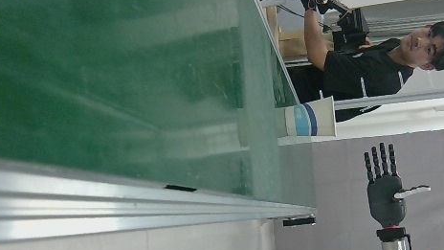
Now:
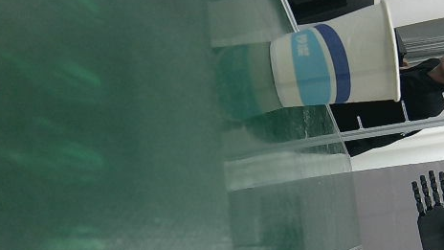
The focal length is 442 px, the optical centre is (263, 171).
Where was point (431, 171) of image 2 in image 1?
[381, 143]
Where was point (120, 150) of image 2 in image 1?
[142, 75]
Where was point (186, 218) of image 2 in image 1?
[175, 127]
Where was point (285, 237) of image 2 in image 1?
[242, 168]
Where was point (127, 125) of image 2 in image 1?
[146, 62]
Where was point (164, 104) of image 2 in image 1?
[164, 53]
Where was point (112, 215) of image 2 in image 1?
[139, 111]
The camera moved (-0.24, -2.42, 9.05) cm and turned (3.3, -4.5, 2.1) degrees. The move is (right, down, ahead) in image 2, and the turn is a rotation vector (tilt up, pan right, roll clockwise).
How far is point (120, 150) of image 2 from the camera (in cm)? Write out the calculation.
In image 1: (142, 75)
Lens distortion: small
Without the rotation = (142, 75) rotated by (-3.3, 4.5, -2.1) degrees = (177, 107)
Shift in x = 177 - 120 = 57 px
Pixels from centre = 177 - 263 = -86 px
Depth = (focal length * move right - pixels from centre * move ahead) / shift = (442 * (-0.24) - (-86) * 9.05) / 57 = (-106.08 - (-778.3)) / 57 = 672.22 / 57 = 11.8 cm
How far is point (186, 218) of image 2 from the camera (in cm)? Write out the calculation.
In image 1: (175, 127)
Lens distortion: small
Without the rotation = (175, 127) rotated by (-3.3, 4.5, -2.1) degrees = (210, 156)
Shift in y = 156 - 218 = -62 px
Pixels from centre = 156 - 171 = -15 px
Depth = (focal length * move down - pixels from centre * move ahead) / shift = (442 * (-2.42) - (-15) * 9.05) / (-62) = (-1069.64 - (-135.75)) / (-62) = -933.89 / (-62) = 15.1 cm
